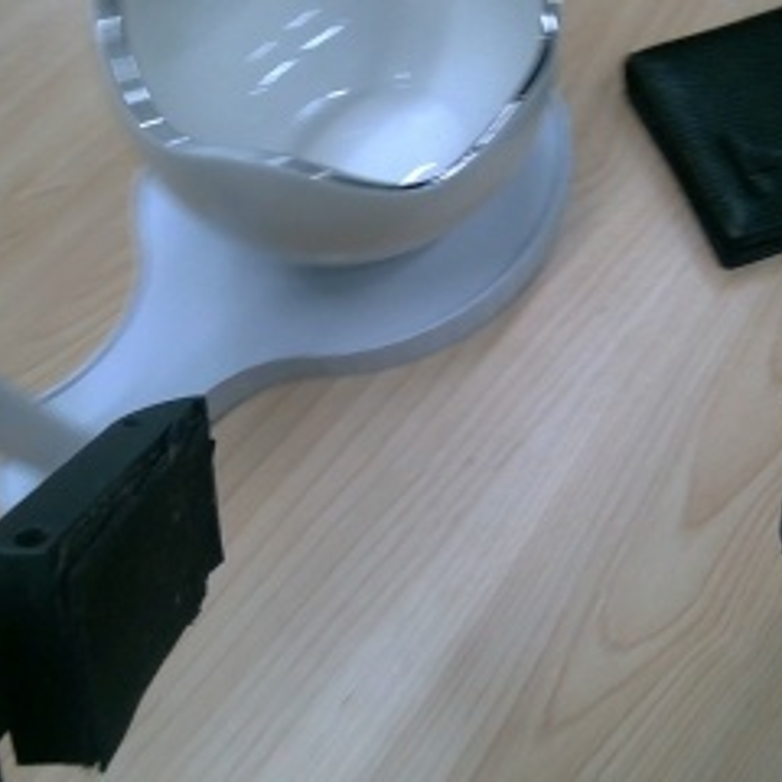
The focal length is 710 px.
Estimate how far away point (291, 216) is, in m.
0.190
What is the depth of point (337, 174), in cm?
17.7
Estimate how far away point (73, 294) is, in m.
0.279
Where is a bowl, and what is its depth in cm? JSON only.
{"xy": [330, 115], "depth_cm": 27.0}
